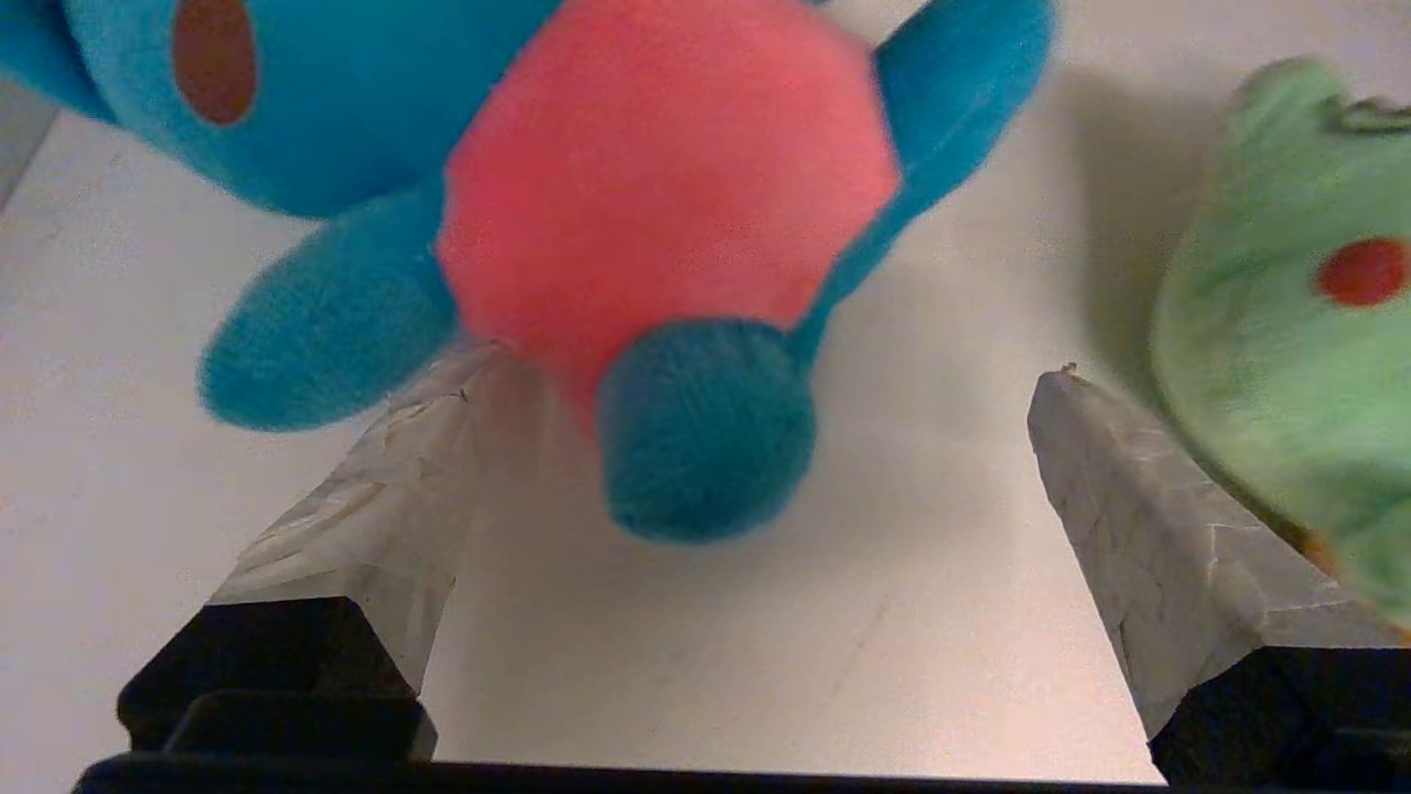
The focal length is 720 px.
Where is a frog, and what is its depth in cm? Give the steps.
Pixel: (1281, 321)
Edge pixels: (1280, 61), (1280, 519)
Size in the image = 519 - 61 = 458 px
True size: about 11.1 cm
Distance from the camera = focal length * true size / size in the image = 720 * 11.1 / 458 = 17.4 cm
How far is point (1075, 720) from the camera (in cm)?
16.8
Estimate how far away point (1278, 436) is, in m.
0.17
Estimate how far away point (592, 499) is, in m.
0.16
